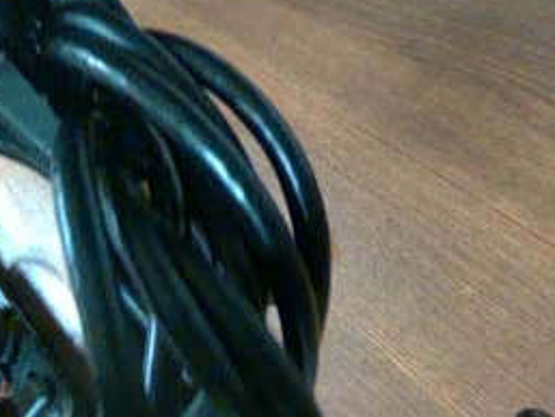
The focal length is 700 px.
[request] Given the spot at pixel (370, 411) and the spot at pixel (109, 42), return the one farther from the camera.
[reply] the spot at pixel (370, 411)
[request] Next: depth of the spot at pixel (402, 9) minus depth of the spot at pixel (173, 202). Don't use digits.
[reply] three hundred eighty-seven millimetres
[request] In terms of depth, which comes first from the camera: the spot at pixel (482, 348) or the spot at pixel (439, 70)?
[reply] the spot at pixel (482, 348)
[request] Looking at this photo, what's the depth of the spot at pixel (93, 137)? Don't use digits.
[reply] one hundred eighteen millimetres
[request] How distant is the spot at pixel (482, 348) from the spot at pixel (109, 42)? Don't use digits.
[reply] three hundred eleven millimetres
